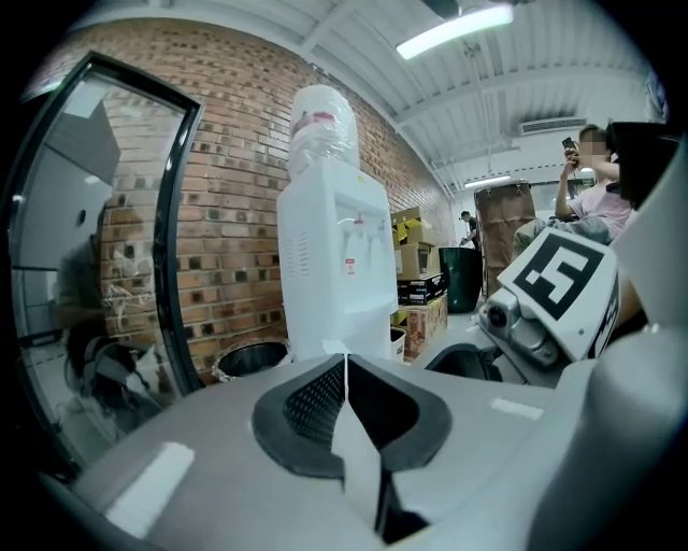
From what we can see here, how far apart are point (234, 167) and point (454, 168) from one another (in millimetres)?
4647

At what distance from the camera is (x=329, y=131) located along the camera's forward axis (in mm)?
421

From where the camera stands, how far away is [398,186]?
1634 millimetres

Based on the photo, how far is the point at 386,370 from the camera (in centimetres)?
8.2

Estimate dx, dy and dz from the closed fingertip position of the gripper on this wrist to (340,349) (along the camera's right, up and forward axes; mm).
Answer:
(-16, -114, 233)

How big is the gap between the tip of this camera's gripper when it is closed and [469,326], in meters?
0.116

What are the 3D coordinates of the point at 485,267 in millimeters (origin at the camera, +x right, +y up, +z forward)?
(1061, 54, 988)

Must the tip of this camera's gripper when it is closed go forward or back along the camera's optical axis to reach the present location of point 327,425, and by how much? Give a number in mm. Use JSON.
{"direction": "back", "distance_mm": 25}

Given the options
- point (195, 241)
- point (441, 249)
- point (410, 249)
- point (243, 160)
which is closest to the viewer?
point (195, 241)

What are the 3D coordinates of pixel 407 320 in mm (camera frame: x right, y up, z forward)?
(355, -252, 844)

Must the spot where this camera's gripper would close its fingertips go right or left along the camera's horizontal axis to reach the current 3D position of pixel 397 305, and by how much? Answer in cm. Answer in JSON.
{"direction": "right", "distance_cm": 18.1}

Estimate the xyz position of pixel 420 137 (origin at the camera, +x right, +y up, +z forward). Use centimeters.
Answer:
(147.7, 263.4, 237.7)

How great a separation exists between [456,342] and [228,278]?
68.0 cm

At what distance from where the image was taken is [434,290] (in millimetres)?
1047

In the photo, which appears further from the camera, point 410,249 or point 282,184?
point 410,249

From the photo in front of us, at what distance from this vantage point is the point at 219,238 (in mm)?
517

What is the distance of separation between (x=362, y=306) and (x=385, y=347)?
0.825 ft

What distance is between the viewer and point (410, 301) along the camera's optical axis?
3.355 feet

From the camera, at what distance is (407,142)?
2.157 meters

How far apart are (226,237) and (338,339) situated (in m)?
0.553

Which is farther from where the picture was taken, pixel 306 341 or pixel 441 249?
pixel 441 249

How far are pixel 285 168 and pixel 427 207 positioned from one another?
2.460 metres

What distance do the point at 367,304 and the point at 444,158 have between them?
168.13 inches

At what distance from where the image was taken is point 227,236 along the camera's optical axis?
0.536 m

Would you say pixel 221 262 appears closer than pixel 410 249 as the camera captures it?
Yes

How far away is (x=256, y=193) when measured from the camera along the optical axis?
0.612 metres

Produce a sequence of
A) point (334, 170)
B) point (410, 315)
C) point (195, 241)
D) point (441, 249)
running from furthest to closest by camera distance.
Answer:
point (441, 249) → point (410, 315) → point (195, 241) → point (334, 170)
